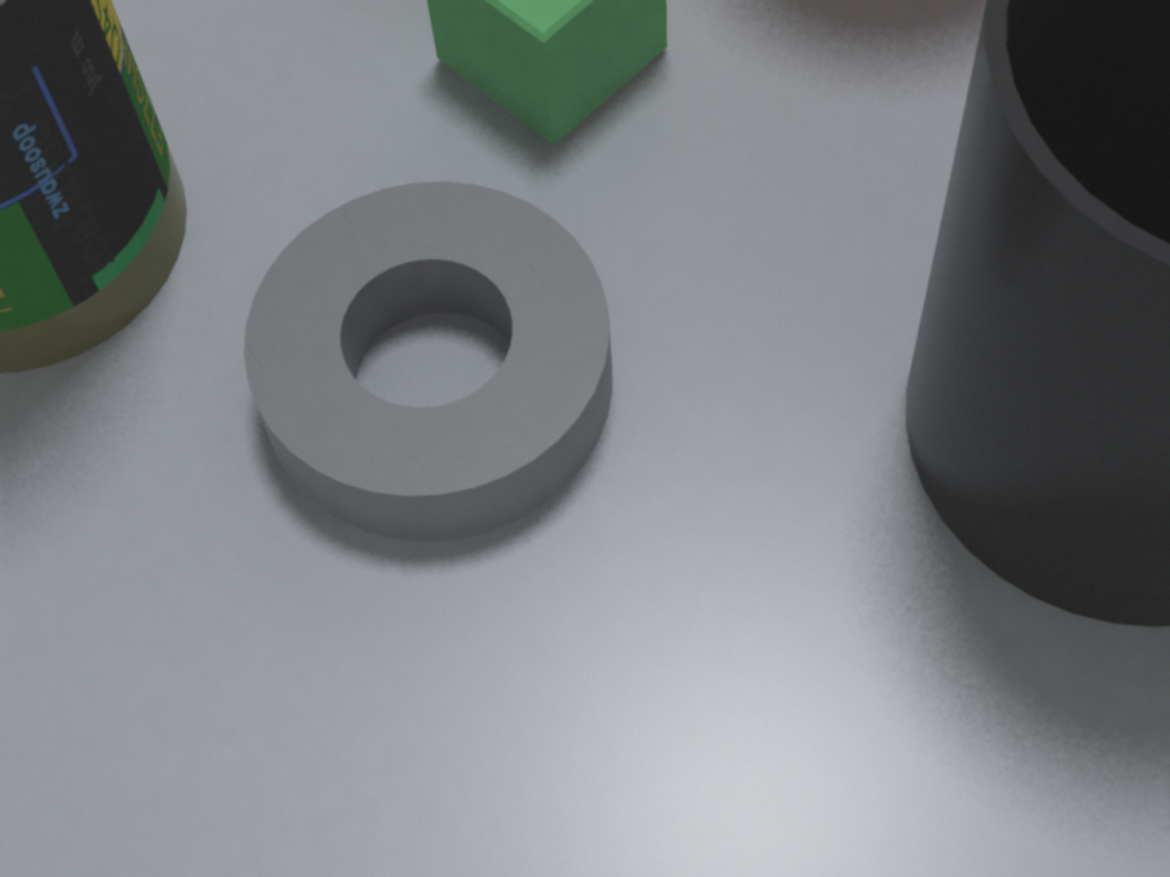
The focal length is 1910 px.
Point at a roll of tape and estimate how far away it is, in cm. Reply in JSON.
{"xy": [399, 280], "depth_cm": 36.3}
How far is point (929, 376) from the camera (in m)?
0.330
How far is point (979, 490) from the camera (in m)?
0.328
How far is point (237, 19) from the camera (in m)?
0.414
